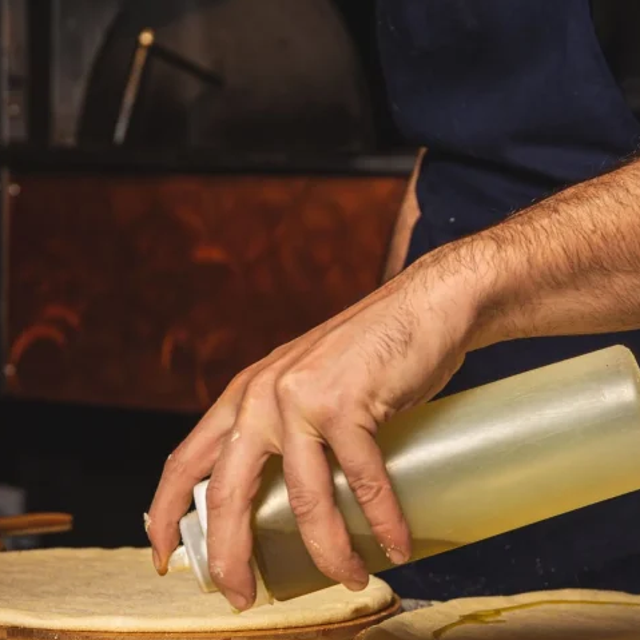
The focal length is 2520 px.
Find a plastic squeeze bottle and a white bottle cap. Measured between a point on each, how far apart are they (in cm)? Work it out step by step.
Plastic squeeze bottle: pixel (470, 470), depth: about 119.0 cm
White bottle cap: pixel (198, 549), depth: about 121.5 cm
Difference in the image plane: about 13.4 cm
Depth difference = 121.5 - 119.0 = 2.5 cm
Distance = sqrt(difference in the image plane^2 + depth difference^2) = sqrt(13.4^2 + 2.5^2) = 13.6 cm
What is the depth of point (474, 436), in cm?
118.3
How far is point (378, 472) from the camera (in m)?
1.166
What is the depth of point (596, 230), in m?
1.276
